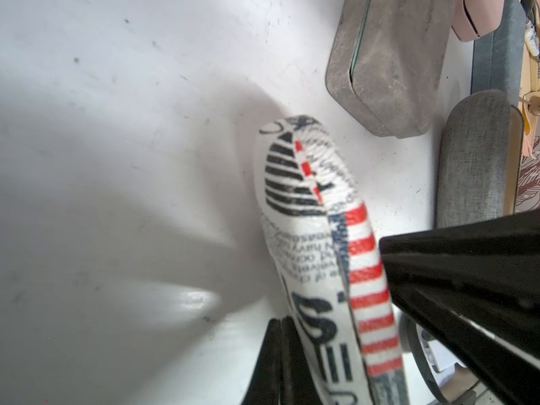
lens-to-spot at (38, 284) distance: 7 cm
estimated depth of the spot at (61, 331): 7 cm
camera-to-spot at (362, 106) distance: 12 cm
